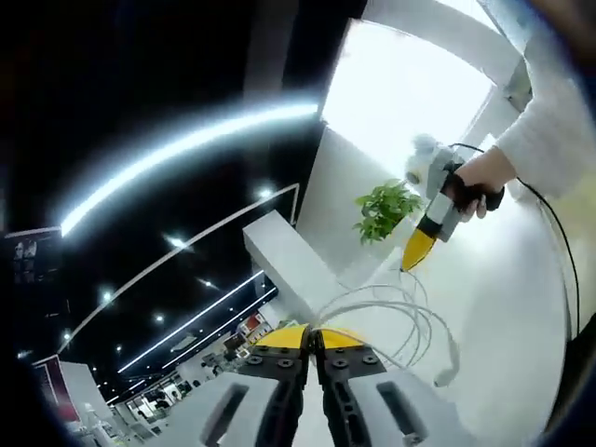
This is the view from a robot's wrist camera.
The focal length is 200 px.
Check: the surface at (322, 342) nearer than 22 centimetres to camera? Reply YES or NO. YES
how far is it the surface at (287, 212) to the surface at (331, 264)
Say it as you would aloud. one hundred forty-eight centimetres
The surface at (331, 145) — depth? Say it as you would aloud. two hundred sixty centimetres
